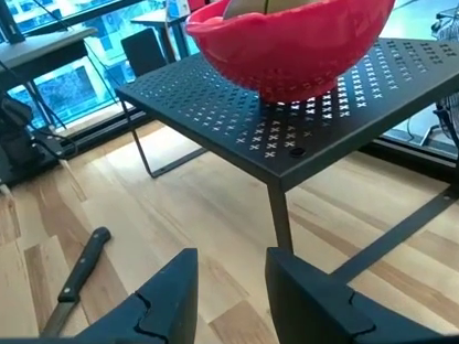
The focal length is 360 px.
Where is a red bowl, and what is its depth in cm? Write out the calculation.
Pixel: (283, 53)
Endpoints: (201, 51), (366, 51)
Size in pixels = 366 − 201 = 165 px
Real size ≈ 11.0 cm
Distance = focal length × real size / size in pixels = 360 × 11.0 / 165 = 24.0 cm
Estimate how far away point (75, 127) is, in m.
0.751
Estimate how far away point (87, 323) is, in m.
0.331
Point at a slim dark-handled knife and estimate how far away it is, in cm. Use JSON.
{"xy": [70, 298], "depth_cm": 35.0}
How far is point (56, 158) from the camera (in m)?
0.622
